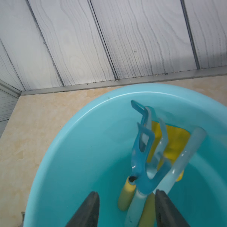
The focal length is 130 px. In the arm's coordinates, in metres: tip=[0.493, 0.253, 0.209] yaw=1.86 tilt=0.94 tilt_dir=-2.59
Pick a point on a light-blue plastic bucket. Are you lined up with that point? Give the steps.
Light-blue plastic bucket: at (85, 110)
Going straight down, the gripper lands at: (159, 187)
Offset right in the image ~ -0.055 m
Offset up in the image ~ 0.078 m
Image right, in the arm's axes = (cos(yaw), sin(yaw)) = (cos(1.86), sin(1.86)) = (-0.285, 0.958)
Image up, in the arm's axes = (-sin(yaw), cos(yaw)) = (-0.958, -0.285)
Move = offset right * image right + offset up * image up = -0.055 * (-0.285, 0.958) + 0.078 * (-0.958, -0.285) = (-0.059, -0.075) m
Goal = tip + move = (0.493, 0.253) + (-0.059, -0.075) = (0.434, 0.178) m
Length of the move = sqrt((-0.059)**2 + (-0.075)**2) = 0.095 m
Lined up (within 0.02 m)? 0.095 >= 0.02, so no
